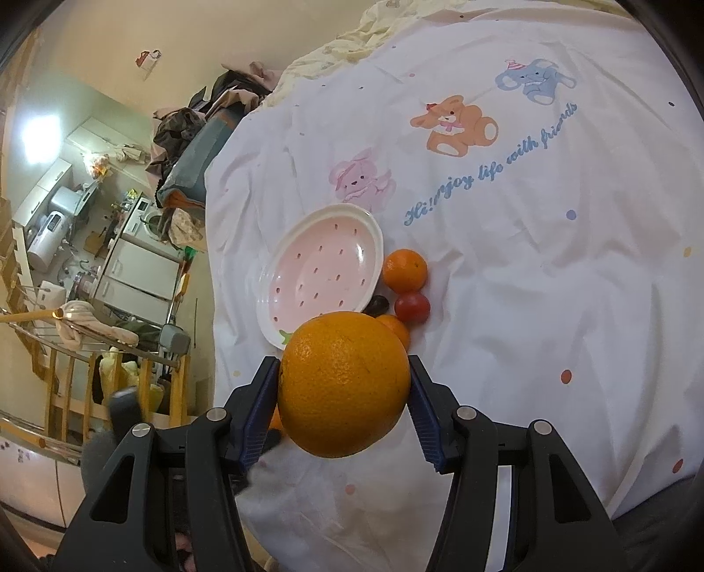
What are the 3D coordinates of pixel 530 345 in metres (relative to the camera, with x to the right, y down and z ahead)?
(0.141, 0.039, 0.164)

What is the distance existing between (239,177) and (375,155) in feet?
1.23

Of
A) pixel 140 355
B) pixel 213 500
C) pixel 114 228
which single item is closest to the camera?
pixel 213 500

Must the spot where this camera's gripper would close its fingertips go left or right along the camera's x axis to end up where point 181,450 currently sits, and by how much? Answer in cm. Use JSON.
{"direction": "left", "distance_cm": 4.9}

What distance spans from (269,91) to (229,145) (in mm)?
693

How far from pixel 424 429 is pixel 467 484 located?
0.112 ft

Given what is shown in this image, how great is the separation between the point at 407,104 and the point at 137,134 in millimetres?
3442

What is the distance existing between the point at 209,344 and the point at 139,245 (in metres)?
1.52

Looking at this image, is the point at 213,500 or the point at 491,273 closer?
the point at 213,500

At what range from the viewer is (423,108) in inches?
12.98

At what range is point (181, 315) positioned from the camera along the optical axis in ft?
6.87

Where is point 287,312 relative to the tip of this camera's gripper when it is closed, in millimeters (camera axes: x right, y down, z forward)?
(-74, -10, 227)

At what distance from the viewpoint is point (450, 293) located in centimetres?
22.5

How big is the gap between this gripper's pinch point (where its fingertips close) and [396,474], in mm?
131

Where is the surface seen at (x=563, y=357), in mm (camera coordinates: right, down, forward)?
(160, 47, 143)

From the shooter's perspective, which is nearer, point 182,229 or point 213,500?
point 213,500

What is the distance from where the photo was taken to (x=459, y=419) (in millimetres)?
71

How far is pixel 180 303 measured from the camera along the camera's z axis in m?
2.20

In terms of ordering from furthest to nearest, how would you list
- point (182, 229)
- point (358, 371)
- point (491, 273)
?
point (182, 229) → point (491, 273) → point (358, 371)

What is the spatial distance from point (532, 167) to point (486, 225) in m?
0.09

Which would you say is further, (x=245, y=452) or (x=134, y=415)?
(x=134, y=415)

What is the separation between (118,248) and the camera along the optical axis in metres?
1.91

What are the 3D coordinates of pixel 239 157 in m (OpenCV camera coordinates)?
(-0.263, -0.347, 0.601)

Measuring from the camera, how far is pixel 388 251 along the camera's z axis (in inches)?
11.62

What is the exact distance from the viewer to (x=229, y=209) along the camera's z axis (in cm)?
54.4

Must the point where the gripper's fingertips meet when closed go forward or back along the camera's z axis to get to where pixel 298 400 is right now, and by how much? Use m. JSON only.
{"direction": "back", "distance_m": 0.038}

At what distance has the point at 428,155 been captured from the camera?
294 mm
